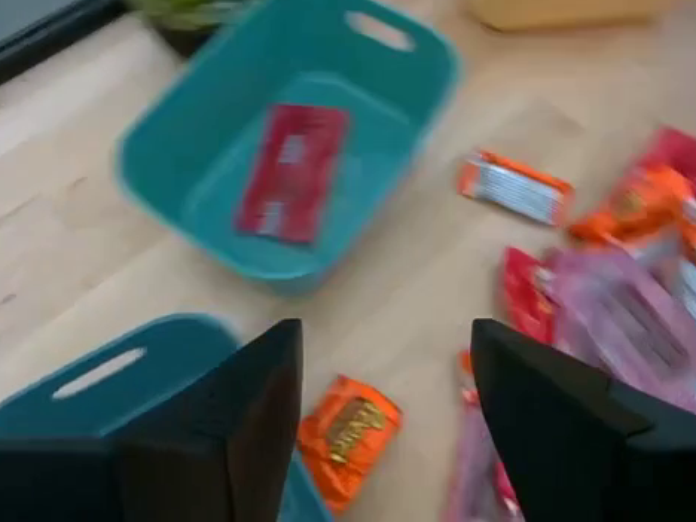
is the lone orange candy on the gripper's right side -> yes
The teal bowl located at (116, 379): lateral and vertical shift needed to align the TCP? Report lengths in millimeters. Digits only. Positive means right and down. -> -134, 97
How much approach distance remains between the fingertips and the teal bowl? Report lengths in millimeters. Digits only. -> 128
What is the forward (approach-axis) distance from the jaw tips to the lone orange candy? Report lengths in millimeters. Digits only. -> 245
